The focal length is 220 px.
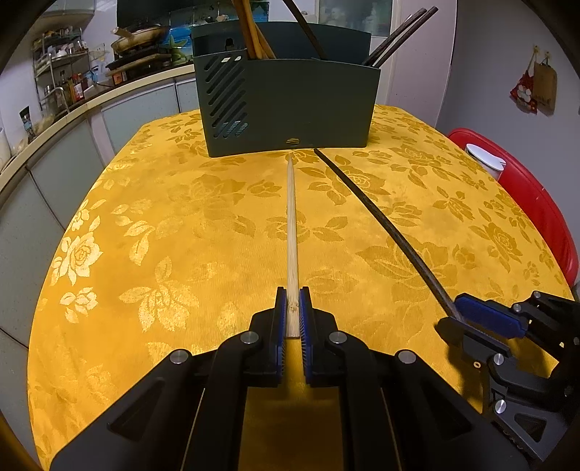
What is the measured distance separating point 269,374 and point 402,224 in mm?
164

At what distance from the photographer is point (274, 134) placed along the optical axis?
241 mm

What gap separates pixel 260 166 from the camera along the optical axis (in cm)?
23.0

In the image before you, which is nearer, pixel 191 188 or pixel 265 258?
pixel 265 258

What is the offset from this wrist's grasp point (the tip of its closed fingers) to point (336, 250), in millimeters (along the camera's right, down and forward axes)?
(34, -28, 25)

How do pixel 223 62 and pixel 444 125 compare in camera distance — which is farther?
pixel 444 125

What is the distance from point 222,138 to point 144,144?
0.612 ft

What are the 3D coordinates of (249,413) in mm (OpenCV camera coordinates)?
(-20, 87, 87)

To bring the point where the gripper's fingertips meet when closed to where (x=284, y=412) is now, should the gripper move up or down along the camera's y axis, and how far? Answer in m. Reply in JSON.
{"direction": "down", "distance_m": 0.051}

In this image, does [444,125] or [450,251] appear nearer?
[450,251]

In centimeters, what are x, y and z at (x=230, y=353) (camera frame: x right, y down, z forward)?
(-2.1, 3.9, 6.9)

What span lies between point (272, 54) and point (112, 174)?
0.266 meters

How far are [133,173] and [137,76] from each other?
0.838m

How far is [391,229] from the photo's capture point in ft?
0.561

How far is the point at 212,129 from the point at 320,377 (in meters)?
0.250

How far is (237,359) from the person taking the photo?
0.218ft

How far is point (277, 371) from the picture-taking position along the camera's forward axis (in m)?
0.067

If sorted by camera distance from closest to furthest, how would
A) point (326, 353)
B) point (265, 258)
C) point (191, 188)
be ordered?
point (326, 353) → point (265, 258) → point (191, 188)

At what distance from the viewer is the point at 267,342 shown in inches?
3.09

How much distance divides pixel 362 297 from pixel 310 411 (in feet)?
0.245

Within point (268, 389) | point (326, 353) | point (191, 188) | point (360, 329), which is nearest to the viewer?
point (326, 353)

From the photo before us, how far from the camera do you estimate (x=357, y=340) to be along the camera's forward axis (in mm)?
76

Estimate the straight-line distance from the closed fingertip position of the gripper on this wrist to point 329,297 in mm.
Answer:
25

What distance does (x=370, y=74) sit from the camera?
0.627ft

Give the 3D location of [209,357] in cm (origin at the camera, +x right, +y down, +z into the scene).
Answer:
(-3.0, 4.4, 7.3)

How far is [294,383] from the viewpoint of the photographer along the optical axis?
0.322 ft

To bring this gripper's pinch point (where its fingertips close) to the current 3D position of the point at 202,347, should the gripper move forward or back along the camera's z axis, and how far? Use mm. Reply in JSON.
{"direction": "back", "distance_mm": 22}
